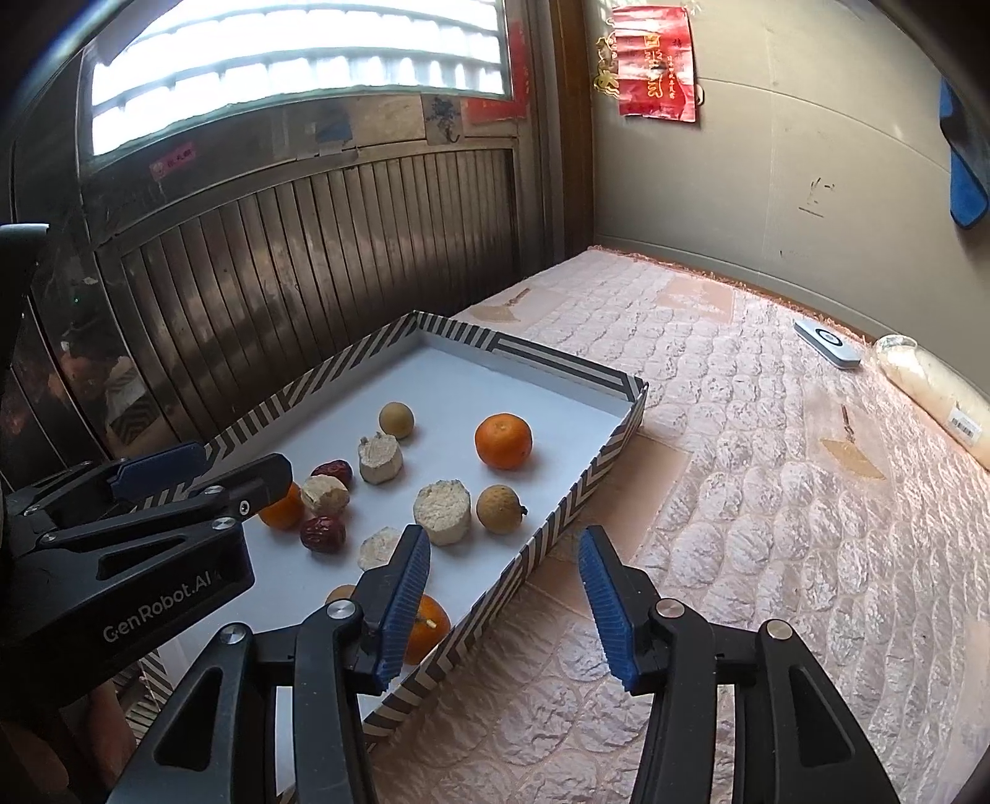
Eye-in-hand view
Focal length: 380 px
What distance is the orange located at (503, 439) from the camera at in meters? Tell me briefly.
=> Depth: 0.218 metres.
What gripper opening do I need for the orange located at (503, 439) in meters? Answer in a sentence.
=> I'd put it at 0.033 metres.
